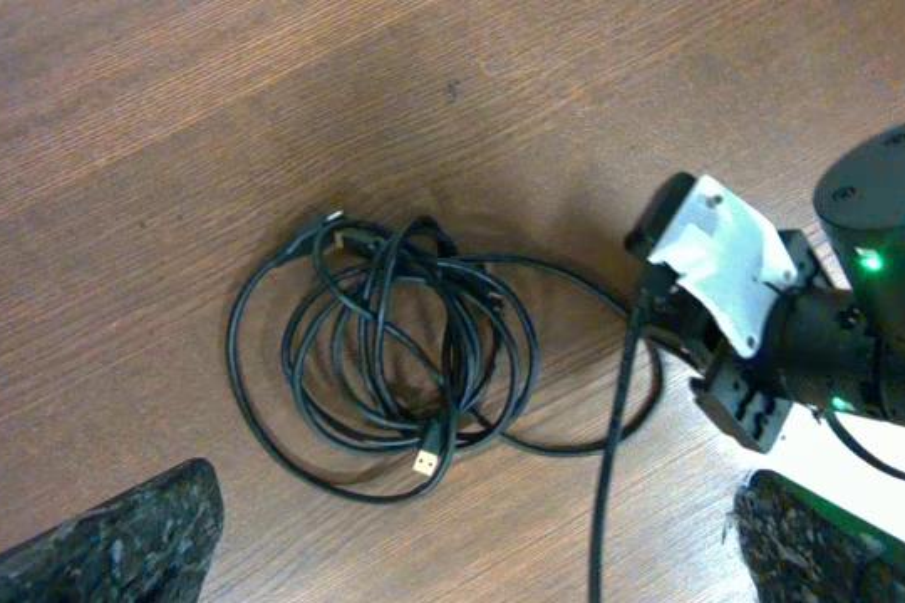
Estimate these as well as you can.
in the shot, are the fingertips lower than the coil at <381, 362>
yes
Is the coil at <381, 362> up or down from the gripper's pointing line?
down
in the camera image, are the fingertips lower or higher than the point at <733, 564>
higher
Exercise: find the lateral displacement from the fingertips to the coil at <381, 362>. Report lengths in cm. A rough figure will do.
7 centimeters left
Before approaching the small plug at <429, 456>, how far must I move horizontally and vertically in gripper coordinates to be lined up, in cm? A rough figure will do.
4 centimeters left; 16 centimeters down
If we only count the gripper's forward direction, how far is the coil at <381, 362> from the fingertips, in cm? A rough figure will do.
approx. 21 centimeters
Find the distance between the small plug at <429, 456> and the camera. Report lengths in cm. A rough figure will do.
approx. 34 centimeters
